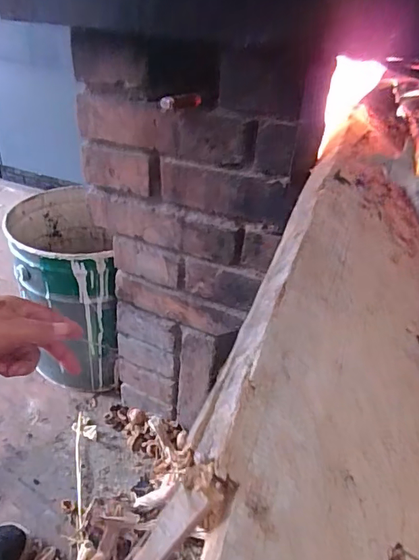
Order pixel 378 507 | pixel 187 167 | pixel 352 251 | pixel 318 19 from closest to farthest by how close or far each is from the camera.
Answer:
pixel 378 507
pixel 352 251
pixel 318 19
pixel 187 167

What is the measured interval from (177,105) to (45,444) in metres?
0.61

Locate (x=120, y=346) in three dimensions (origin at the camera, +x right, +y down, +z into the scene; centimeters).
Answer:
(-16.2, 12.0, 79.0)

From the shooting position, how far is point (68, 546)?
64.0 centimetres

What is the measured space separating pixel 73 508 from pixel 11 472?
5.41 inches

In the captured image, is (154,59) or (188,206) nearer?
(154,59)

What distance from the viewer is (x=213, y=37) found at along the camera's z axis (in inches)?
18.29

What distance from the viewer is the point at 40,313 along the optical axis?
1.385 ft

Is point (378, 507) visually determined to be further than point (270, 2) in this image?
No

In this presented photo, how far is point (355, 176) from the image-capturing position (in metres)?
0.45

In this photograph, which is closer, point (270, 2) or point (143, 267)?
point (270, 2)

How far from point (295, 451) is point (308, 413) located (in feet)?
0.08

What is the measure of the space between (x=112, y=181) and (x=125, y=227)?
0.07 m

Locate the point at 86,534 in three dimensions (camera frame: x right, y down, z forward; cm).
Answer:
(-19.0, 38.9, 65.1)

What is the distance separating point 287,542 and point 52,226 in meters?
0.90

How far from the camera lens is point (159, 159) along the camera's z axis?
58.7 centimetres

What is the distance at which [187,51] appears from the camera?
1.609ft

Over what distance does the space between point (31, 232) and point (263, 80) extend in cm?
64.5

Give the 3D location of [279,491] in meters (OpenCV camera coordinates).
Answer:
(0.027, 0.085, 0.182)

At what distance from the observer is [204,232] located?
613 mm

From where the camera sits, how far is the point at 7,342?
0.38 meters

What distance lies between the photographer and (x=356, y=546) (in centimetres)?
18.9

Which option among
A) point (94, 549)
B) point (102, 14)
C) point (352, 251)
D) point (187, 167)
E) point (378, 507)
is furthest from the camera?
point (94, 549)
